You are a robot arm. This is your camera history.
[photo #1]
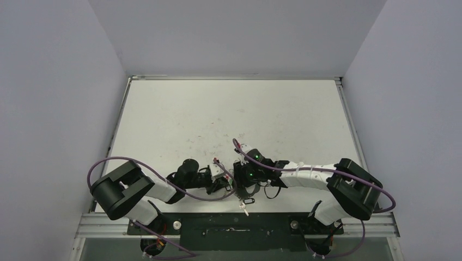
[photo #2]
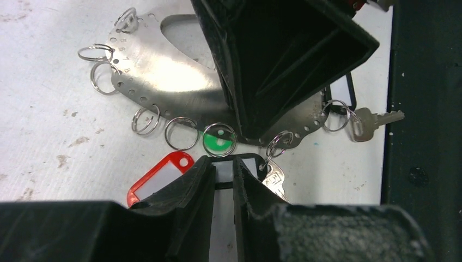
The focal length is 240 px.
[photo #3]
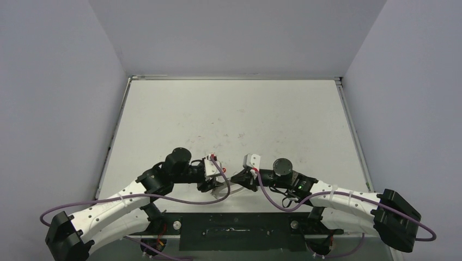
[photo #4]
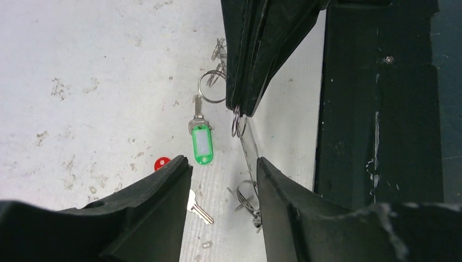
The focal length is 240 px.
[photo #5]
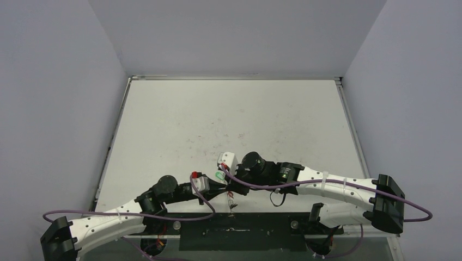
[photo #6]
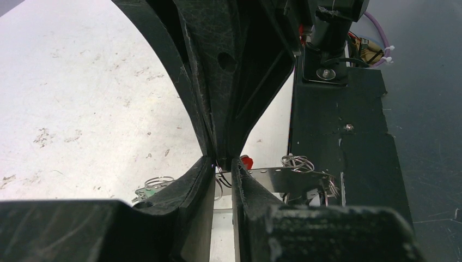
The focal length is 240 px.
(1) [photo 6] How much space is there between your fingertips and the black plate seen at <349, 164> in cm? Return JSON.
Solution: {"value_cm": 21.3}
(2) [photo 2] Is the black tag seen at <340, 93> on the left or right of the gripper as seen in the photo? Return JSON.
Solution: {"value": "right"}
